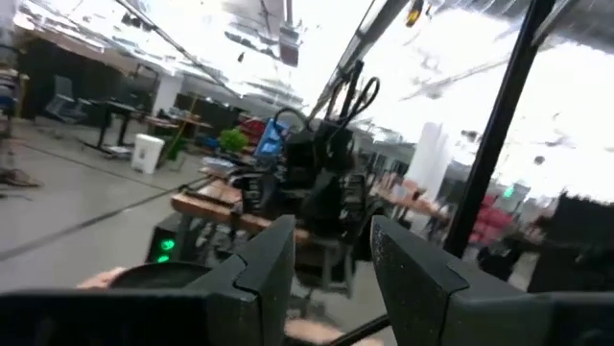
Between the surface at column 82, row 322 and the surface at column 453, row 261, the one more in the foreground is the surface at column 82, row 322.
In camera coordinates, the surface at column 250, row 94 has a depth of 561.6 cm.
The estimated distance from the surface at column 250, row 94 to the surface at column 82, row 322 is 586.6 cm.
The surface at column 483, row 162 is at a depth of 66.8 cm.
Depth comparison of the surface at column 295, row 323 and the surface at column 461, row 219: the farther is the surface at column 295, row 323.
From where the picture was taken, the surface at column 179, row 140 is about 574.9 cm away.
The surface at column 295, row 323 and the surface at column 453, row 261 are 84.9 cm apart.
